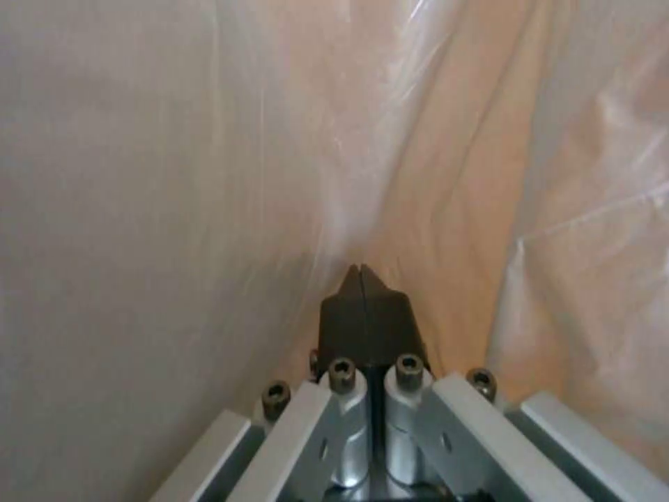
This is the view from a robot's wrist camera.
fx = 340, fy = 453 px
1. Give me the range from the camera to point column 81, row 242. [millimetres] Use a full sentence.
Looking through the camera, point column 81, row 242 is about 170 mm away.
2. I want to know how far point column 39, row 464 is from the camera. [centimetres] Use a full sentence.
From where the picture was taken, point column 39, row 464 is about 16.3 cm away.
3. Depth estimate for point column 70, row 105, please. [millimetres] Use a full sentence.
Measured from the camera, point column 70, row 105 is 167 mm away.
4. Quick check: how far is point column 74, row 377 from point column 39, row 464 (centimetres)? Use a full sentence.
The distance separating point column 74, row 377 and point column 39, row 464 is roughly 3.3 cm.
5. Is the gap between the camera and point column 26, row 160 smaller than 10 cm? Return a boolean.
False
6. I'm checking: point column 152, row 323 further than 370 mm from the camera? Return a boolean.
False
